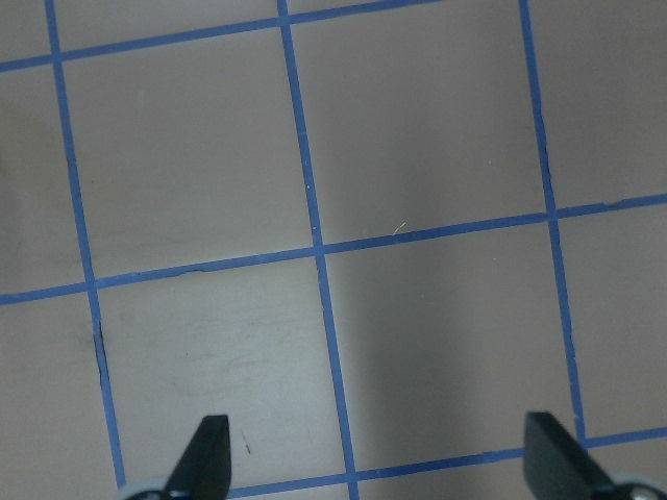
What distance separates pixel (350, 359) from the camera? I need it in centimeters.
Estimated at 49.9cm.
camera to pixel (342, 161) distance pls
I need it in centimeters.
Its depth is about 49.6cm.
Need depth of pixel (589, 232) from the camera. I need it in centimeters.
Around 49.2cm.
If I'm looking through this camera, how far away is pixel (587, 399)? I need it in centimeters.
Depth: 49.5cm.
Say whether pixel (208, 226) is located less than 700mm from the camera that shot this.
yes
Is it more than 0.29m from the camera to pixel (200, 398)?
yes
